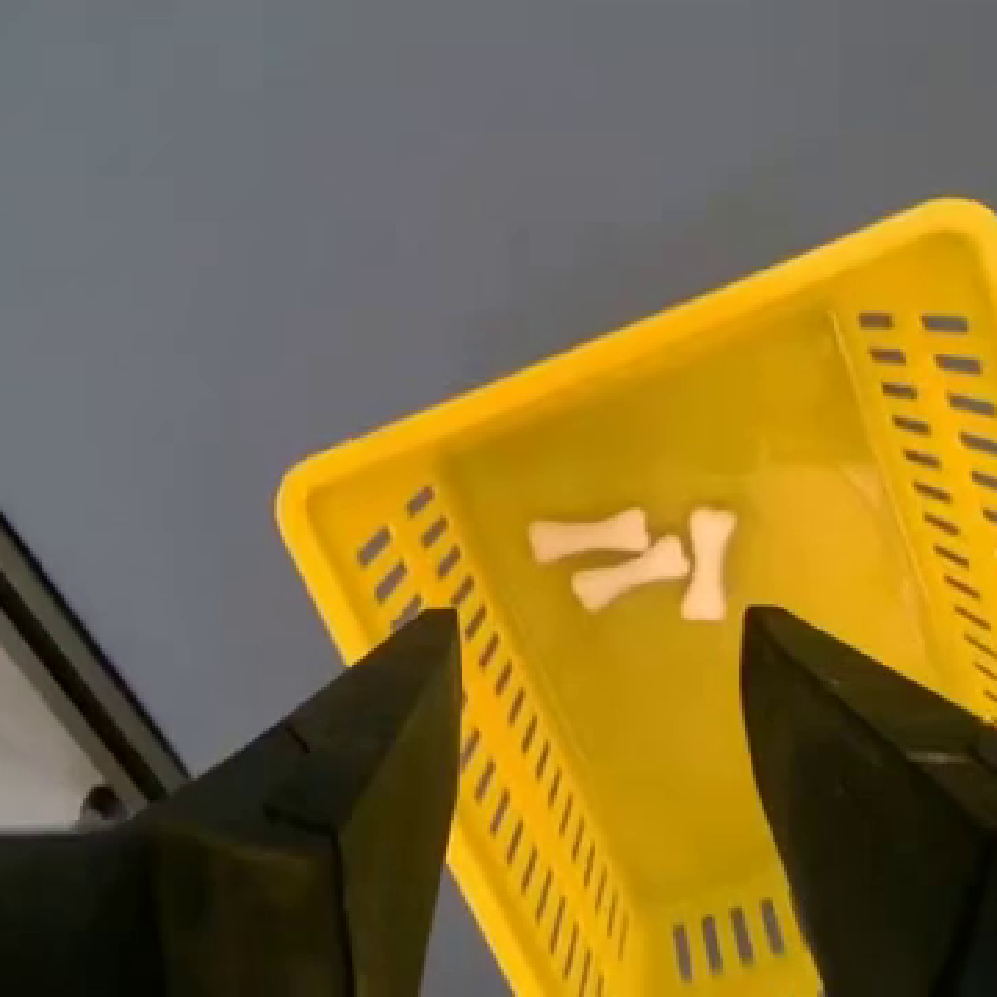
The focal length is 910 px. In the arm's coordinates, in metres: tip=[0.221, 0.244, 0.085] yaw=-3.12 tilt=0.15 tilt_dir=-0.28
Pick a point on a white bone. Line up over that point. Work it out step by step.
White bone: pixel (660, 566)
Spot straight below the gripper: (638, 461)
Error right in the picture ≈ 0.006 m
Error up in the picture ≈ -0.022 m
Picture right, in the arm's axes = (cos(yaw), sin(yaw)) = (cos(-3.12), sin(-3.12)) = (-1.000, -0.022)
Picture up, in the arm's axes = (-sin(yaw), cos(yaw)) = (0.022, -1.000)
Move = error right × picture right + error up × picture up = 0.006 × (-1.000, -0.022) + (-0.022) × (0.022, -1.000) = (-0.006, 0.022) m
New position = tip + move = (0.221, 0.244) + (-0.006, 0.022) = (0.215, 0.266) m
Length of the move = √((-0.006)² + 0.022²) = 0.023 m
Lined up already (within 0.02 m)? 0.023 ≥ 0.02, so no
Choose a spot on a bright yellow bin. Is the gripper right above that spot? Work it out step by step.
Bright yellow bin: pixel (834, 402)
Spot straight below the gripper: (638, 461)
Error right in the picture ≈ 0.039 m
Error up in the picture ≈ 0.013 m
Picture right, in the arm's axes = (cos(yaw), sin(yaw)) = (cos(-3.12), sin(-3.12)) = (-1.000, -0.022)
Picture up, in the arm's axes = (-sin(yaw), cos(yaw)) = (0.022, -1.000)
Move = error right × picture right + error up × picture up = 0.039 × (-1.000, -0.022) + 0.013 × (0.022, -1.000) = (-0.039, -0.014) m
New position = tip + move = (0.221, 0.244) + (-0.039, -0.014) = (0.182, 0.230) m
Length of the move = √((-0.039)² + (-0.014)²) = 0.041 m
Lined up (within 0.02 m)? 0.041 ≥ 0.02, so no
